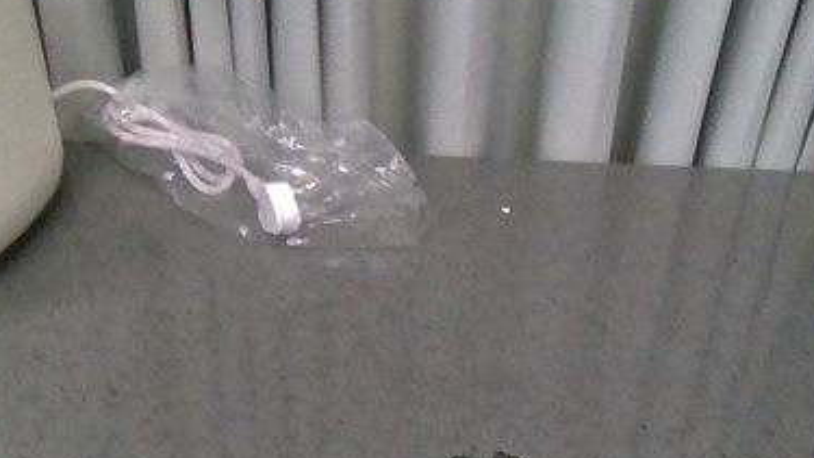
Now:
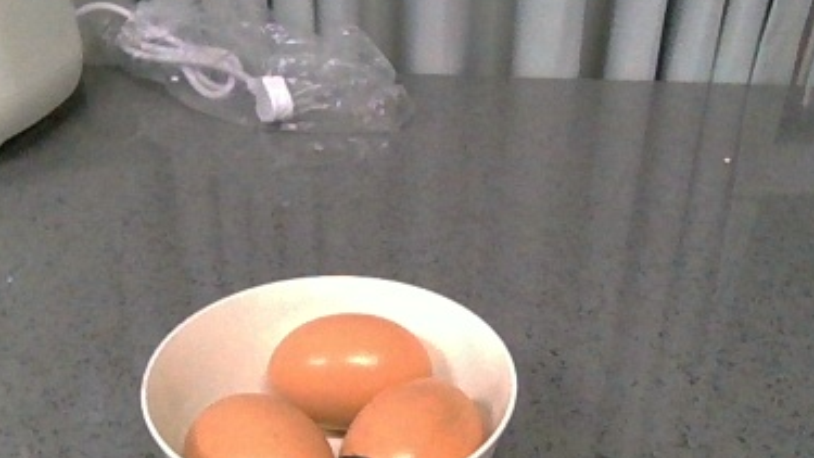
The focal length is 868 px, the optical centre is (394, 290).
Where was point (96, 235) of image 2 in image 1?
[78, 411]
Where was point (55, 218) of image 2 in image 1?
[30, 382]
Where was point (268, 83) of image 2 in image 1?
[272, 191]
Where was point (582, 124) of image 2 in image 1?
[621, 233]
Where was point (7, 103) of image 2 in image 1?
out of view
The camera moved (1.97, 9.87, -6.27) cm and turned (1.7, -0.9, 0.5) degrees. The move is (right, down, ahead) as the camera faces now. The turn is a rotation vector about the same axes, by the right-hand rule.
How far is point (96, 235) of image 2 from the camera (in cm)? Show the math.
In image 1: (78, 411)
Lens distortion: small
Without the rotation = (78, 411) rotated by (-1.7, 0.9, -0.5) degrees = (93, 439)
Disparity in y = 439 - 235 = 204 px
Pixels from centre = 439 - 290 = 149 px
Depth = (focal length * move down - pixels from centre * move ahead) / disparity = (868 * 9.87 - 149 * (-6.27)) / 204 = (8567.16 - (-934.23)) / 204 = 9501.39 / 204 = 46.6 cm
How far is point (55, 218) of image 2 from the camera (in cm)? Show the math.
In image 1: (30, 382)
Lens distortion: small
Without the rotation = (30, 382) rotated by (-1.7, 0.9, -0.5) degrees = (46, 411)
Disparity in y = 411 - 218 = 193 px
Pixels from centre = 411 - 290 = 121 px
Depth = (focal length * move down - pixels from centre * move ahead) / disparity = (868 * 9.87 - 121 * (-6.27)) / 193 = (8567.16 - (-758.67)) / 193 = 9325.83 / 193 = 48.3 cm
